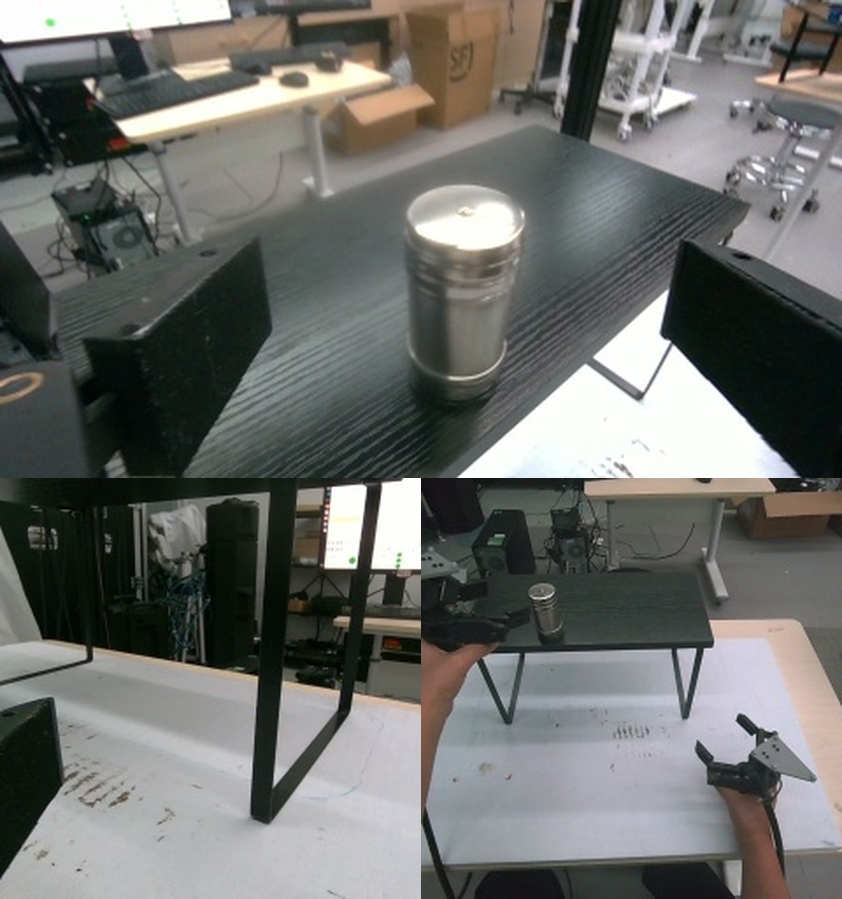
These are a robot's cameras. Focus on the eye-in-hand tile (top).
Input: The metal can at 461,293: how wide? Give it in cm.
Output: approximately 3.7 centimetres
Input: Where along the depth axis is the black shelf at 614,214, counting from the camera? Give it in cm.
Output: approximately 30.1 centimetres
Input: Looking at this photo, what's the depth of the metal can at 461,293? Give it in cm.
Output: approximately 14.4 centimetres
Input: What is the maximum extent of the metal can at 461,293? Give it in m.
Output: approximately 0.087 metres
